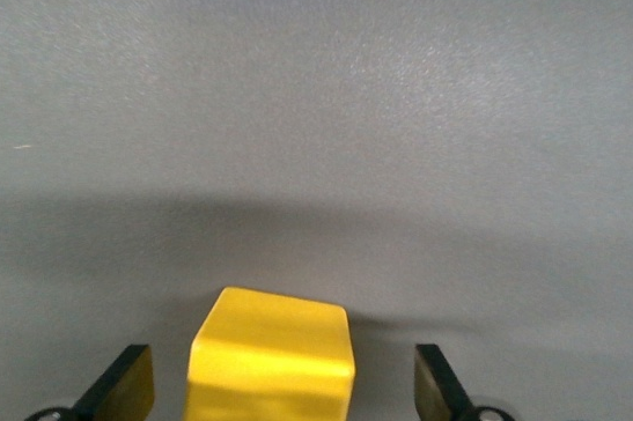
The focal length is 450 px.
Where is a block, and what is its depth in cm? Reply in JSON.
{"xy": [271, 368], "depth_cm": 12.6}
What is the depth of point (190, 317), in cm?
18.0
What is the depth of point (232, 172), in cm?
17.2
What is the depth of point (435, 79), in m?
0.169
